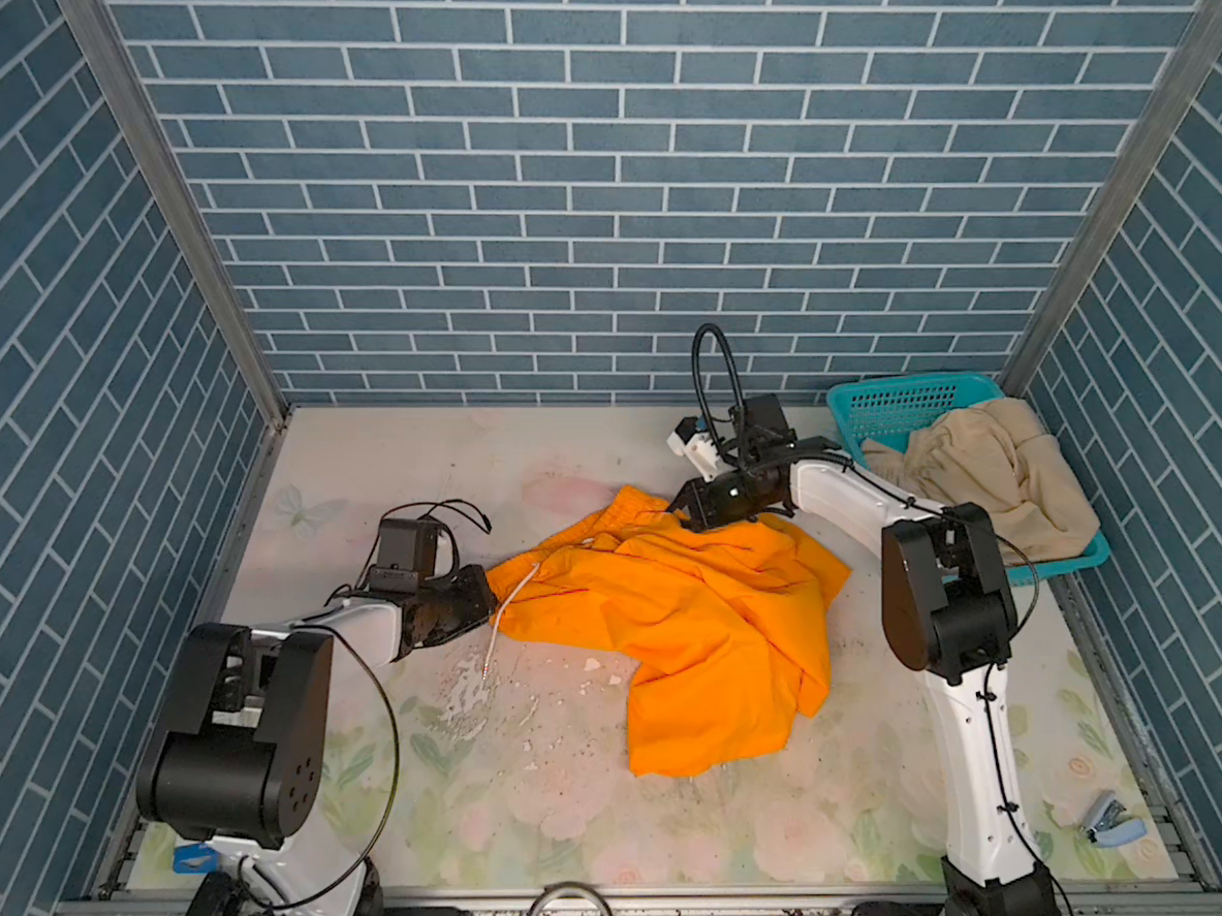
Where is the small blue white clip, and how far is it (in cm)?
(1113, 827), 80.9 cm
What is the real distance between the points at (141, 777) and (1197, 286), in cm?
111.3
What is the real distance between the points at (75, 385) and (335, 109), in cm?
43.3
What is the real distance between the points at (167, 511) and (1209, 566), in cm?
125.1
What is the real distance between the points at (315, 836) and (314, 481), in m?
0.664
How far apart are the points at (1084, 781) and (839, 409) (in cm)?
54.8
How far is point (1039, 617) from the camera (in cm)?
100.3
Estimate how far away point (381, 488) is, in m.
1.136
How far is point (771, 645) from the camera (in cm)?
88.6
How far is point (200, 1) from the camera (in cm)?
83.0
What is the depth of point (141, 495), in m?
0.926
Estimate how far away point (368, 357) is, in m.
1.219
